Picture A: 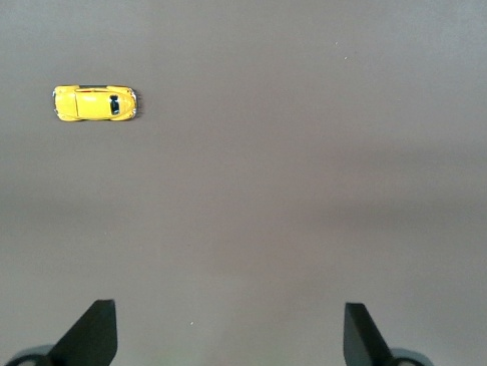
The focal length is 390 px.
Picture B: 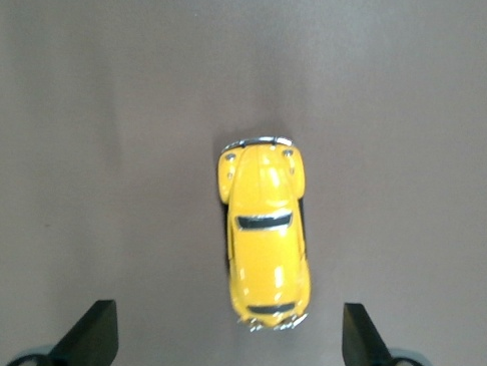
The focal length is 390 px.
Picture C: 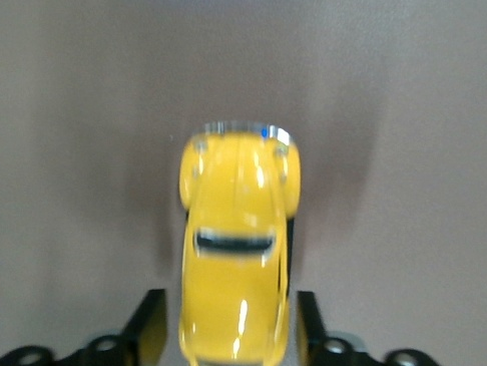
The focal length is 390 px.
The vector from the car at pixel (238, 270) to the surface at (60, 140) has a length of 9.3cm.
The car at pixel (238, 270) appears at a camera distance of 13.1cm.
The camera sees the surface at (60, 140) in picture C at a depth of 16.3cm.
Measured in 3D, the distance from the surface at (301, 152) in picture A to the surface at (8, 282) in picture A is 50.1cm.
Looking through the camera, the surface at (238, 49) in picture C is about 15.1cm away.
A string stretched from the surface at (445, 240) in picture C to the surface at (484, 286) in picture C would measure 2.9cm.
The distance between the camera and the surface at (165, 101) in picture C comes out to 15.7cm.
